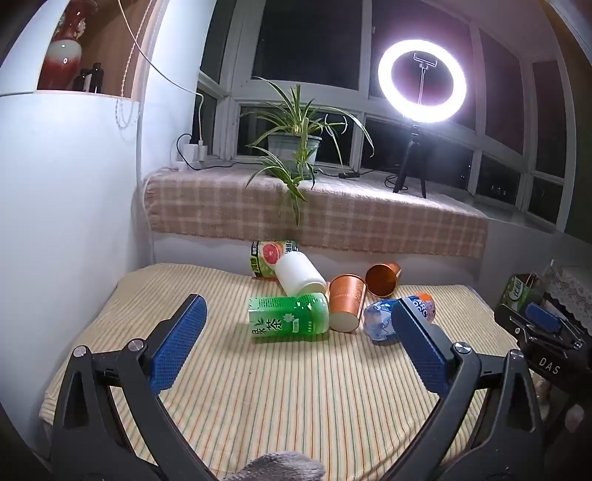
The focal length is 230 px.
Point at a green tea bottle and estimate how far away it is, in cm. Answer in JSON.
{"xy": [303, 314], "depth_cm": 30.0}
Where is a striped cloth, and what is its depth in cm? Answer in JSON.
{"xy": [346, 401], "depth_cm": 21.8}
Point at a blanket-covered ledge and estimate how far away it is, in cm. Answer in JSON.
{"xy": [358, 214], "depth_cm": 46.7}
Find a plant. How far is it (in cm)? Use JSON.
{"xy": [295, 119], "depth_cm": 52.5}
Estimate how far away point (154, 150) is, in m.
0.473
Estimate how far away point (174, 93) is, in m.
0.485
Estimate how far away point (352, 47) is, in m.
0.892
